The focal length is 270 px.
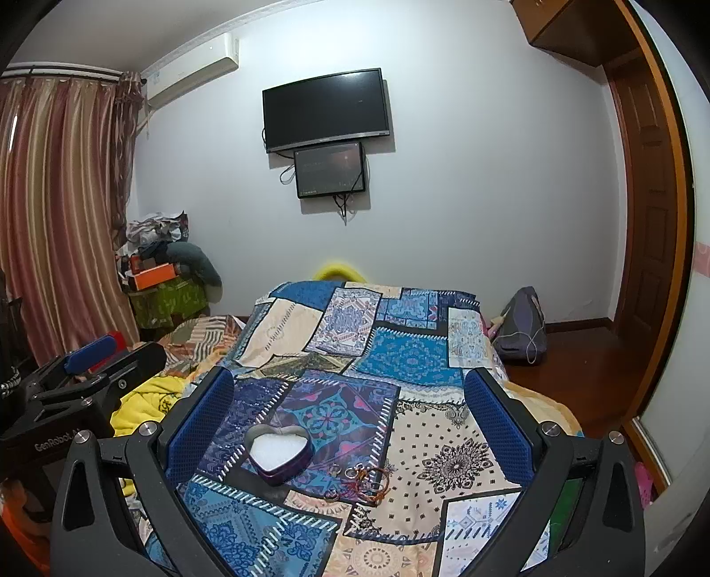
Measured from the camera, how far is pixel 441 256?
1.547 m

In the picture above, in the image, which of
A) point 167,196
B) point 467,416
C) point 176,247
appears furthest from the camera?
point 167,196

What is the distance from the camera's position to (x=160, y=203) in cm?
175.5

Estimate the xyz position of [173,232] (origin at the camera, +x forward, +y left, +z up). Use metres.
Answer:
(1.579, 1.183, 0.423)

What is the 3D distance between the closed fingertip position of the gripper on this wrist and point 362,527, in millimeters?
271

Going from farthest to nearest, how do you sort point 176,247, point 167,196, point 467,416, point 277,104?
point 167,196
point 176,247
point 277,104
point 467,416

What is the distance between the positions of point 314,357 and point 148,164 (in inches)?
88.59

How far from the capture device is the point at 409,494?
0.285 meters

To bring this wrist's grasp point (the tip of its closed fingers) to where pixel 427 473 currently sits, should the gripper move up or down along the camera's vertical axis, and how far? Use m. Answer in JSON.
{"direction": "down", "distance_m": 0.210}

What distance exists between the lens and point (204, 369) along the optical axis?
69.5 cm

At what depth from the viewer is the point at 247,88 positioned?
1375 mm

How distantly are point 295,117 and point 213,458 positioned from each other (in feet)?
5.376

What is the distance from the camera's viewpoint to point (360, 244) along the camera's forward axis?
1.616 m

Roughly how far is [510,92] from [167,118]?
2.484 m

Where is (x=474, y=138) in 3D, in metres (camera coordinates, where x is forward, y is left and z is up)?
(1.267, -0.736, 0.895)

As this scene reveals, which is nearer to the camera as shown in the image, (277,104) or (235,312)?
(277,104)

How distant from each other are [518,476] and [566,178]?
1.918 meters

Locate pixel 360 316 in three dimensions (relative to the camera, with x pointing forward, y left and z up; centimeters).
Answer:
(87.0, -4.5, -7.1)

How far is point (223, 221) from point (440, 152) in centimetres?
146.1

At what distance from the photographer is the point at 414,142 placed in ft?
4.429

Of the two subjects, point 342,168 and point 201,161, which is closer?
point 342,168

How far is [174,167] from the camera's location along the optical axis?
64.86 inches

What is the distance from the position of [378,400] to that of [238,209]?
162.6cm

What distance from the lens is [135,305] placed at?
1505mm

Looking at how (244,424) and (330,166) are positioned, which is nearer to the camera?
(244,424)

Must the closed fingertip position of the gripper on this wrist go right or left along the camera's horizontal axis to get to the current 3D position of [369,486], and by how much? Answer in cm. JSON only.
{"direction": "right", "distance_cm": 3.1}

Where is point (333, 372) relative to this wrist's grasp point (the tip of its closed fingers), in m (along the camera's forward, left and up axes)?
(0.435, 0.029, -0.129)
